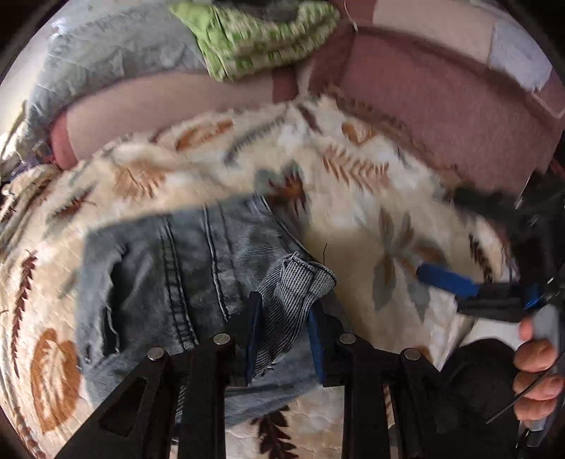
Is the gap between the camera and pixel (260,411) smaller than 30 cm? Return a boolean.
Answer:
true
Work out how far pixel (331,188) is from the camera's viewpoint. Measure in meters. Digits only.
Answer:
0.316
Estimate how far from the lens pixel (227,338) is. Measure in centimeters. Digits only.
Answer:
7.6
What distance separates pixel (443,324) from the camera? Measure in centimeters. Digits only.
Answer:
18.9
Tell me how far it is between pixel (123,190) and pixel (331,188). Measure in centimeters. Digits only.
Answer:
34.1
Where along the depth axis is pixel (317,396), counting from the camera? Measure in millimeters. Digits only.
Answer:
147
